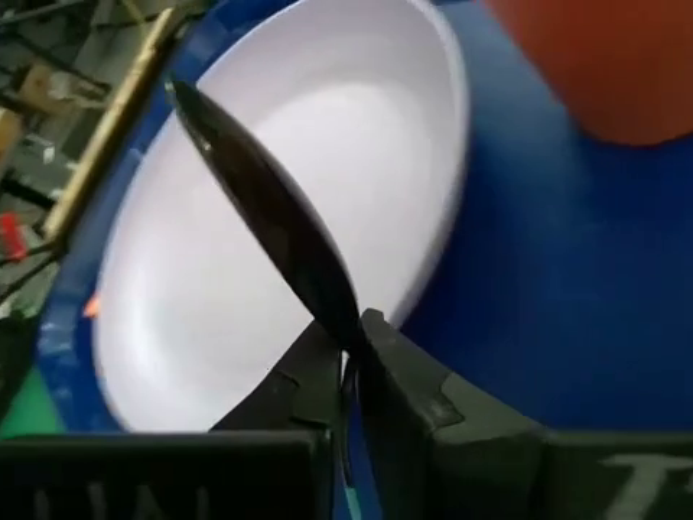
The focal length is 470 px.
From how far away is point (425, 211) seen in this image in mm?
209

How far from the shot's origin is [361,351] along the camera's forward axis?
0.09 metres

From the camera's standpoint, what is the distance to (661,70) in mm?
133

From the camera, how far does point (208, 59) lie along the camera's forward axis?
40.8 cm

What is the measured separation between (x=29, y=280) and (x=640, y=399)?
18.92 inches

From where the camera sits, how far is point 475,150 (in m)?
0.21

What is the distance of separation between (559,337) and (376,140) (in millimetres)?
135

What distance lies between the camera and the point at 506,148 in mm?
203

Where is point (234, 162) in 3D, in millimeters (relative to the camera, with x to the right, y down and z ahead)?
(-18, -16, 74)

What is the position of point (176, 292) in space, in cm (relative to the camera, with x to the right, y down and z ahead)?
(-11.1, 2.1, 30.1)

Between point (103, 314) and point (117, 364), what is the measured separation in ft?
0.13

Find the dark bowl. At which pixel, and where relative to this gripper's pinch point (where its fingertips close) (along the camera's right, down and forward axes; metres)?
(319, 312), offset (-0.007, -0.008, -0.024)

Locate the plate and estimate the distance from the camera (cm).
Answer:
(358,159), 25.2 cm

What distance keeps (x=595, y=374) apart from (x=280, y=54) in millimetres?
251

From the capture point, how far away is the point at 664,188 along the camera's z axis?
0.16 metres

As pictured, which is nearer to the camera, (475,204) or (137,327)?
(475,204)

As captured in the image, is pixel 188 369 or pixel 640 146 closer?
pixel 640 146

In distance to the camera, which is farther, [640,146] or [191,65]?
[191,65]

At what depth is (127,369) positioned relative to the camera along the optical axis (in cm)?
26.1
